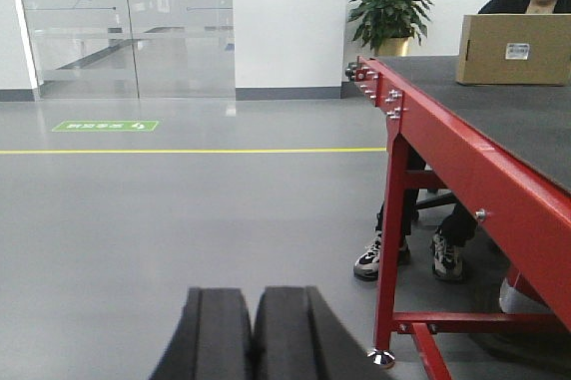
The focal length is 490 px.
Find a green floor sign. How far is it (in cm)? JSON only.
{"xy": [68, 126], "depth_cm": 357.7}
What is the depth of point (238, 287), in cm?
173.2
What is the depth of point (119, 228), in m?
2.110
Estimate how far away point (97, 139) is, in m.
3.289
